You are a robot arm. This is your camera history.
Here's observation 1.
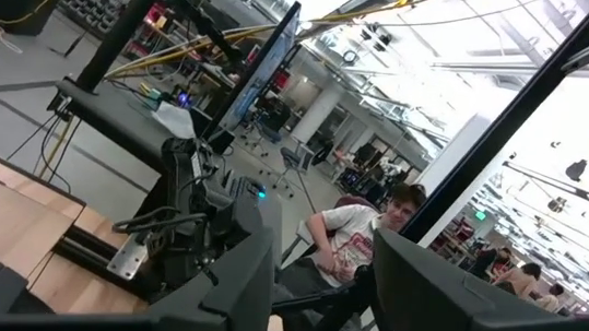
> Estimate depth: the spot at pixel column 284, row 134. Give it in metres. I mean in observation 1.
The depth of the spot at pixel column 284, row 134 is 4.99 metres.
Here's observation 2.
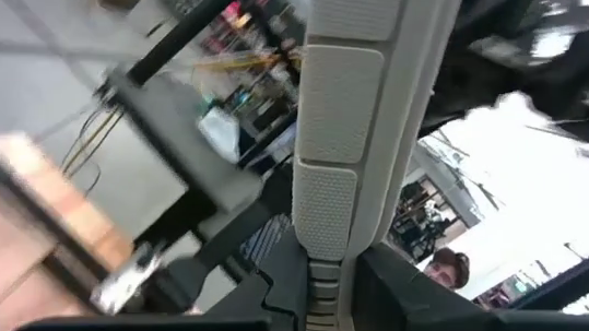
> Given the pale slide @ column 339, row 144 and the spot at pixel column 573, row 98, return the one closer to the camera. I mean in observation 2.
When the pale slide @ column 339, row 144 and the spot at pixel column 573, row 98 are compared by distance to the camera, the closer is the pale slide @ column 339, row 144.
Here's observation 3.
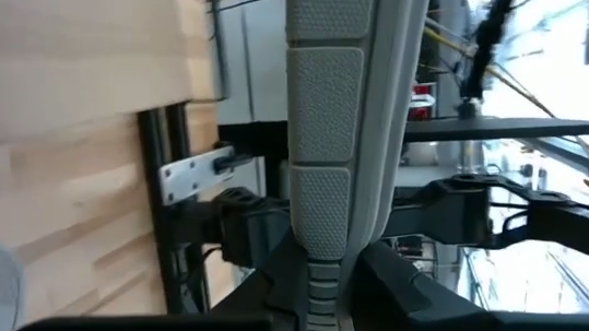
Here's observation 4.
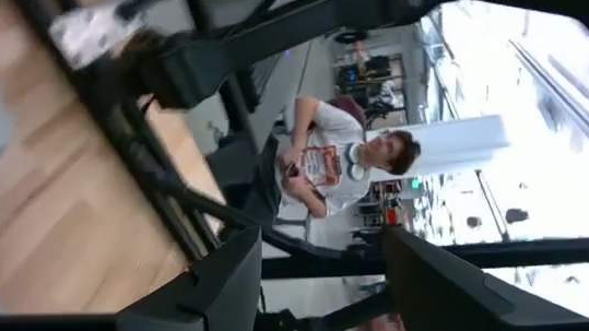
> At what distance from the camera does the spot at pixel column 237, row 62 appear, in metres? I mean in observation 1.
Seen from the camera, the spot at pixel column 237, row 62 lies at a depth of 1.18 metres.
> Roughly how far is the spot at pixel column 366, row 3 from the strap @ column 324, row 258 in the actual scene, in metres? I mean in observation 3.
The vector from the spot at pixel column 366, row 3 to the strap @ column 324, row 258 has a length of 0.06 metres.
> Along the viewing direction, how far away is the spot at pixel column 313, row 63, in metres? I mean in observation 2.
The camera is separated from the spot at pixel column 313, row 63 by 0.07 metres.
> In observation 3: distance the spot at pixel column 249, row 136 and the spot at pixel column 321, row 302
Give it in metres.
Straight-line distance, the spot at pixel column 249, row 136 to the spot at pixel column 321, row 302: 0.70 metres.
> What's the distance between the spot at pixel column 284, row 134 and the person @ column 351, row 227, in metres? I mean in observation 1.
Measured in 3D, the distance from the spot at pixel column 284, row 134 to the person @ column 351, row 227 is 3.19 metres.
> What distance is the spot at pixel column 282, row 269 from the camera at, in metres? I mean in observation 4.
From the lens, the spot at pixel column 282, row 269 is about 0.60 metres away.
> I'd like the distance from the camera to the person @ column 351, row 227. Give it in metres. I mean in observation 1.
The estimated depth of the person @ column 351, row 227 from the camera is 1.92 metres.
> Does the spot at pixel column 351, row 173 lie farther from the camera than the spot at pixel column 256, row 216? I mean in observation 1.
yep
